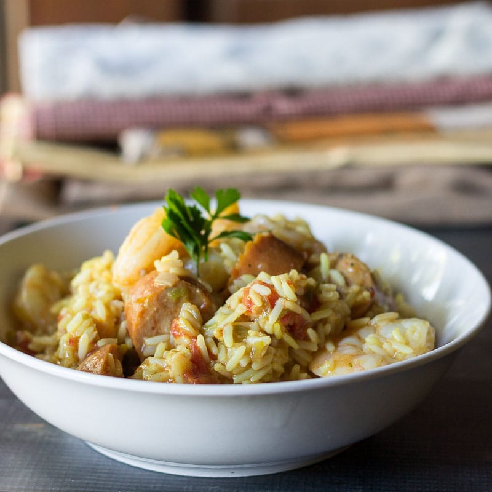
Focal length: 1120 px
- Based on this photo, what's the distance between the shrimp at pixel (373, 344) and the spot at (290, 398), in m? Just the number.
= 0.058
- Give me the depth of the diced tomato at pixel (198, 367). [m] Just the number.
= 0.383
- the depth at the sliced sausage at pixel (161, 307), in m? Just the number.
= 0.396
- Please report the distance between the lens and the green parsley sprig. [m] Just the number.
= 0.425
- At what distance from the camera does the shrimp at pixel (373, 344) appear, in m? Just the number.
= 0.394
